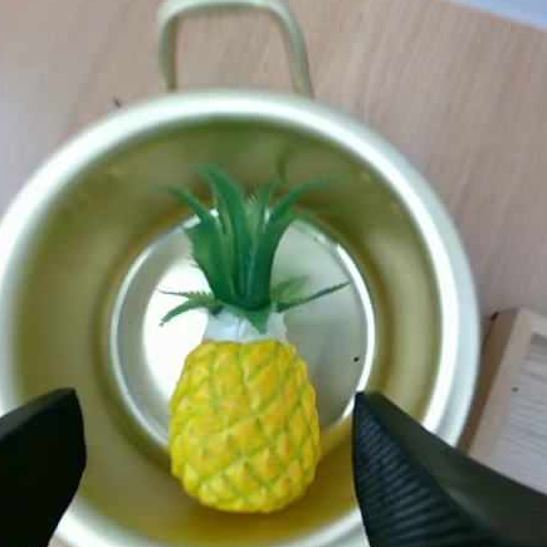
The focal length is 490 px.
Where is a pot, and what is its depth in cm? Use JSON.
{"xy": [88, 242], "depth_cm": 19.7}
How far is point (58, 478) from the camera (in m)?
0.103
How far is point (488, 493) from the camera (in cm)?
6.7
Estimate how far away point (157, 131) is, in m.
0.172
